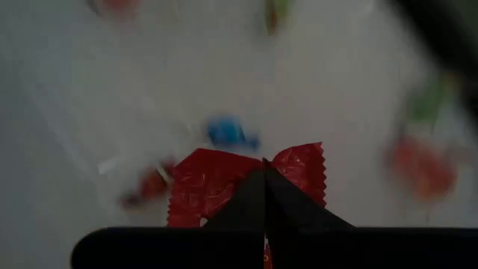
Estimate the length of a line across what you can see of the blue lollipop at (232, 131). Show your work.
Real size ≈ 2.2 cm
Endpoints: (232, 148), (233, 117)
Apparent size = √((233 - 232)² + (148 - 117)²) = 31 px
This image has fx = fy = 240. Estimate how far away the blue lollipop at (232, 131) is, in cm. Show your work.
Distance from the camera = focal length · real size / apparent size = 240 · 2.2 / 31 = 17.0 cm
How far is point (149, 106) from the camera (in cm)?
16.3
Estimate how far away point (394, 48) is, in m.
0.204
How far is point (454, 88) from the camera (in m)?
0.209
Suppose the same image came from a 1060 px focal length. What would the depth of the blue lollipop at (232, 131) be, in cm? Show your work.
Distance from the camera = focal length · real size / apparent size = 1060 · 2.2 / 31 = 75.2 cm
